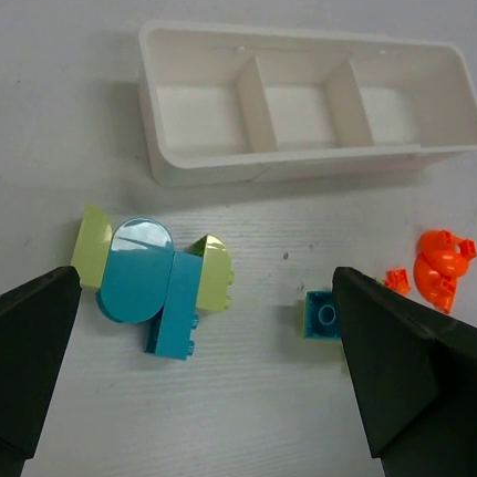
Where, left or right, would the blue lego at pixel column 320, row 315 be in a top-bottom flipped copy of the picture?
right
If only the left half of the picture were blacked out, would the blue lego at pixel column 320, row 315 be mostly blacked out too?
no
